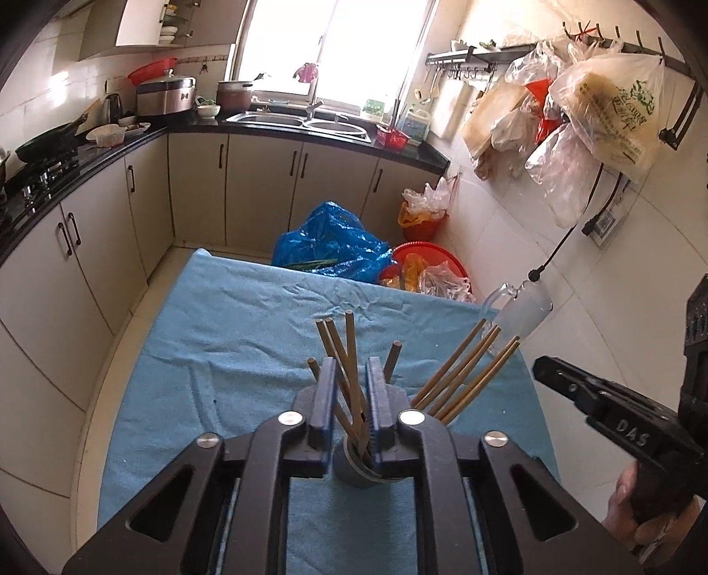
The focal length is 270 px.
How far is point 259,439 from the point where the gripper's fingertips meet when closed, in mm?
69

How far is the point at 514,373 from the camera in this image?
0.47m

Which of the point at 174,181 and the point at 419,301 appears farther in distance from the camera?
the point at 174,181

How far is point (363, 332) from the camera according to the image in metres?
0.45

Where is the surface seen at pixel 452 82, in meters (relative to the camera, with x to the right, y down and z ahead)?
(0.548, -1.162, 1.071)

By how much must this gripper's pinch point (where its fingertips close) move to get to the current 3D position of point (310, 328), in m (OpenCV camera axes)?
(-0.065, 0.019, 0.292)

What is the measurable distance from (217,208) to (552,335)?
61.97 inches

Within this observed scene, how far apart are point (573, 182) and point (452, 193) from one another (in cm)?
71.0

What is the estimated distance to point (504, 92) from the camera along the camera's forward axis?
2.110 ft

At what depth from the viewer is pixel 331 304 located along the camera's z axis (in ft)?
1.55

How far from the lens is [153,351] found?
0.30 meters

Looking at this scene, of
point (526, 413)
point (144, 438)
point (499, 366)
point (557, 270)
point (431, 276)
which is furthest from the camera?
point (431, 276)

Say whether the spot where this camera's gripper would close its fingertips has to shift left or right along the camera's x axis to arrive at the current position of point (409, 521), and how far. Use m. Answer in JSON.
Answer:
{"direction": "right", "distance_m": 0.070}

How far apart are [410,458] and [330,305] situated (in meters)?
0.41

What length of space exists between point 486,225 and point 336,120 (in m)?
1.11

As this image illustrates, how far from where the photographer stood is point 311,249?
787 mm

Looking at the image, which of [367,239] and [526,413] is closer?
[526,413]

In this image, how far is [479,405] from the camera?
1.297ft

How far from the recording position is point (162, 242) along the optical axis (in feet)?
4.16

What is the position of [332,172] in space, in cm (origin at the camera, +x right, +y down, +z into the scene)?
(-9.7, -59.3, 122.6)

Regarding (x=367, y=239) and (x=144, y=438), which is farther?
(x=367, y=239)

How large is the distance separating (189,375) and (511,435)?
1.675 feet

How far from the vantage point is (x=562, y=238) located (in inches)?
21.36

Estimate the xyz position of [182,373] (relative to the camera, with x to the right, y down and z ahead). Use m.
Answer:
(-0.226, 0.105, 0.303)

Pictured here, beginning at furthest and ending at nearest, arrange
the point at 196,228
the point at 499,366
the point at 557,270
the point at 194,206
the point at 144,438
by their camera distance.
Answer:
the point at 196,228
the point at 194,206
the point at 557,270
the point at 144,438
the point at 499,366

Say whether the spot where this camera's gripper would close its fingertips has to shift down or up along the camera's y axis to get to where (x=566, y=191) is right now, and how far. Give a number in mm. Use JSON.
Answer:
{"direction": "up", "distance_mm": 286}

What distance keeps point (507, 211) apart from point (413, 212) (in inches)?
17.32
